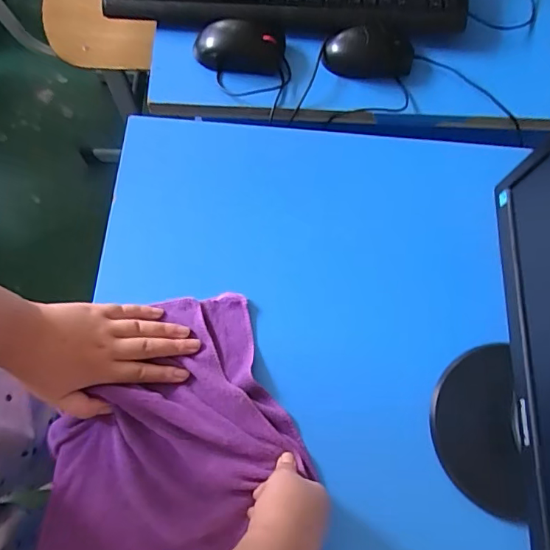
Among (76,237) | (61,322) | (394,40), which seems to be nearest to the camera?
(61,322)

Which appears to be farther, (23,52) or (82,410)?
(23,52)

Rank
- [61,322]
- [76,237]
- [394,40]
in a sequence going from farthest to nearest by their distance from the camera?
[76,237]
[394,40]
[61,322]

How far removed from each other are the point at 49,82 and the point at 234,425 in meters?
1.36

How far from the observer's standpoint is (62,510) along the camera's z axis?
1.452 feet

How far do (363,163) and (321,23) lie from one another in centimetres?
18.0

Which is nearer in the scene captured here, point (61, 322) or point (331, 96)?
point (61, 322)

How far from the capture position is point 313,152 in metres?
0.61

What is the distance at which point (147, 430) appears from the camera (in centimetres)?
45.8

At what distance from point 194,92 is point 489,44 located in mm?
383

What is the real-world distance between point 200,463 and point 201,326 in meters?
0.13

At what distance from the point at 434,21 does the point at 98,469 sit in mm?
624

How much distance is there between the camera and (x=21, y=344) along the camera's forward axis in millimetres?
424

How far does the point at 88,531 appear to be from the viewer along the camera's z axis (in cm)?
43.7

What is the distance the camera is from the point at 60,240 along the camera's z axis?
1.39 meters

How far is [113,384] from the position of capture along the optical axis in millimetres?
464

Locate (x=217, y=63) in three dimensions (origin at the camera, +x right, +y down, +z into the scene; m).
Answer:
(-0.070, -0.258, 0.599)

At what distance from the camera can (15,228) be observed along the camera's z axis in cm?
137.7

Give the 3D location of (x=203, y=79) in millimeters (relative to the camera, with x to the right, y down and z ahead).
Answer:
(-87, -241, 603)

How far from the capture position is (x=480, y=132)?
619 mm

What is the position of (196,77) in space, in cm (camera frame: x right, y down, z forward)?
(-9.7, -24.4, 60.5)

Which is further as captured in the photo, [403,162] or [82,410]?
[403,162]

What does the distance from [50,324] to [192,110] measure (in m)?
0.30
